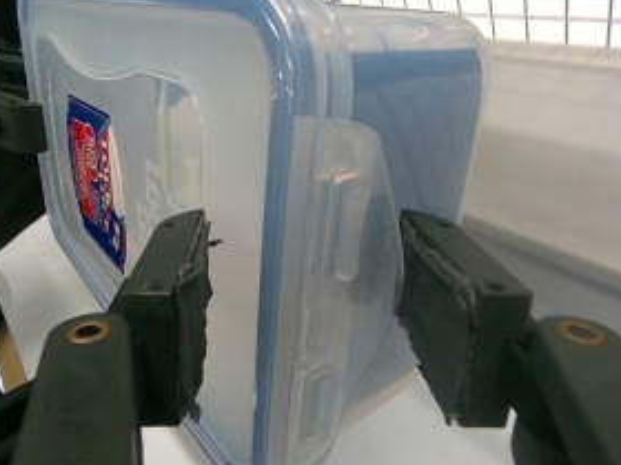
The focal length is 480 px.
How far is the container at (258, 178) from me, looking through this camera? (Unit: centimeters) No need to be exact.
Looking through the camera, the container at (258, 178) is about 10 cm away.

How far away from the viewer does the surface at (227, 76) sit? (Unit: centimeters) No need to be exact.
The distance between the lens and the surface at (227, 76) is 10 cm.

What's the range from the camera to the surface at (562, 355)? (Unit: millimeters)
From the viewpoint of this photo, the surface at (562, 355) is 67 mm away.

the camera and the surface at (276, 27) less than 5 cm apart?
no

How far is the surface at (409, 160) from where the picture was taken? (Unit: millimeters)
Seen from the camera, the surface at (409, 160) lies at a depth of 115 mm.

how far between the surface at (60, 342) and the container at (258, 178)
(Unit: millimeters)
The surface at (60, 342) and the container at (258, 178) are 48 mm apart.

